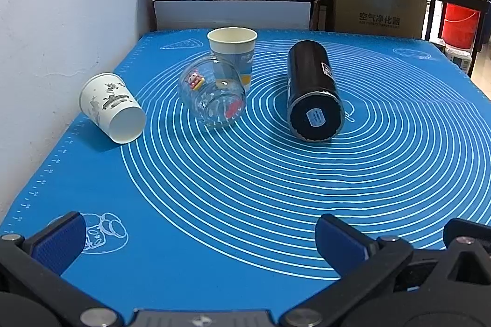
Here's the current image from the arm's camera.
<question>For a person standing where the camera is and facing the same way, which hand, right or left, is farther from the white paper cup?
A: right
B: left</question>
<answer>A</answer>
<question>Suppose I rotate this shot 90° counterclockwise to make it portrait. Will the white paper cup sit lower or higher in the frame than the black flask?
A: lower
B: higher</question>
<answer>A</answer>
